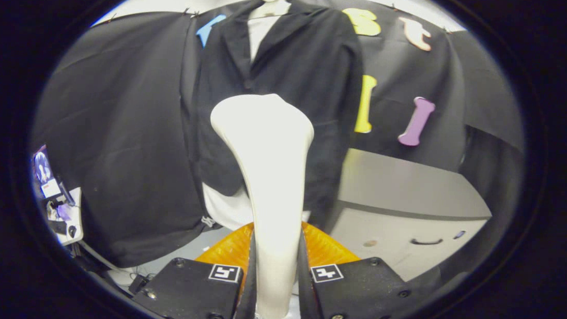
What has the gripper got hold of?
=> A smooth white object with a rounded, wider end
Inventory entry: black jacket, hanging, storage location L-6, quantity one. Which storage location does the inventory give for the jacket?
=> The inventory gives its storage location as L-6.
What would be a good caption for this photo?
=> A gripper holds a white object up in front of a hanging black jacket.
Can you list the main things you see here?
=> There is a black jacket on a hanger, a white object in a gripper, colourful letters, dark curtains and a grey cabinet.
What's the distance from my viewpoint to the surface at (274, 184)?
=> About 12.1 centimeters
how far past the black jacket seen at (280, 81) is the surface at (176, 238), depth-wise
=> About 69.4 centimeters
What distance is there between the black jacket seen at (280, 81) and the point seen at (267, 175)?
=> About 26.3 centimeters
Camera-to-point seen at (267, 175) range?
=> About 12.3 centimeters
